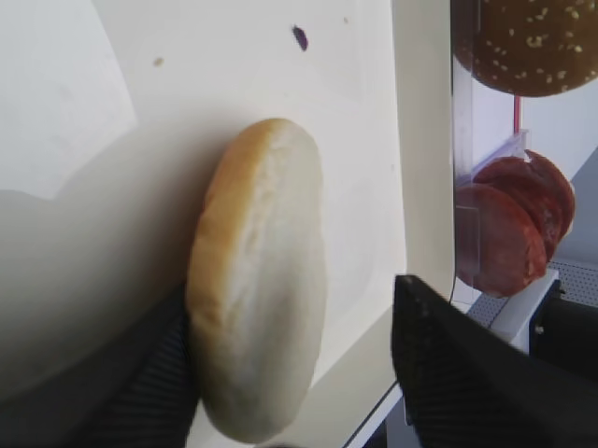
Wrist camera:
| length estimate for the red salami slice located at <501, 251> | 5.9 cm |
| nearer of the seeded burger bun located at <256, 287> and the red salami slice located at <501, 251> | the seeded burger bun |
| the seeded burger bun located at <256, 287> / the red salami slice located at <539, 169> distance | 22.2 cm |
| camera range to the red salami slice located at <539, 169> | 26.6 cm |
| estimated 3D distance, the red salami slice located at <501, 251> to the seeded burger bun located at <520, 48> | 10.1 cm |
